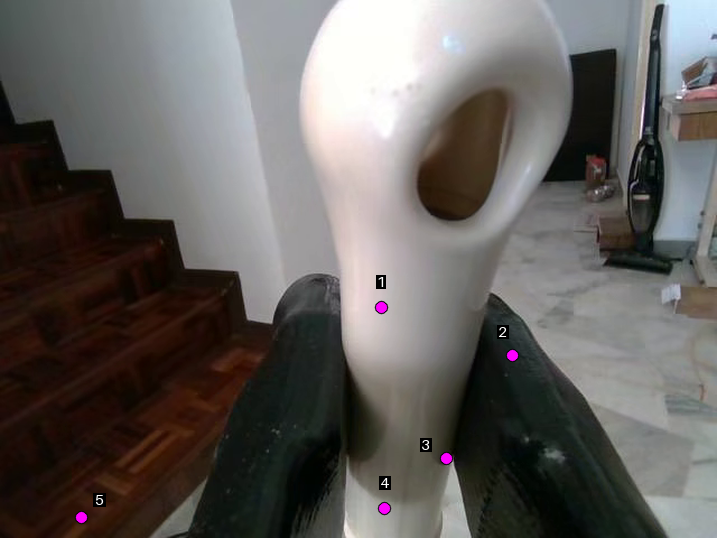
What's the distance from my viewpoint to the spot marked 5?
Somewhere near 82.7 cm.
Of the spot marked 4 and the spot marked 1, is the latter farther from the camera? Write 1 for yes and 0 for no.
0
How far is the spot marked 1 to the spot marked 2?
Straight line: 2.5 cm.
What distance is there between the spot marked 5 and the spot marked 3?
Approximately 100.6 cm.
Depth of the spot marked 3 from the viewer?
About 8.2 cm.
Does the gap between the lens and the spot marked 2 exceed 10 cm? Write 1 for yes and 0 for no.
0
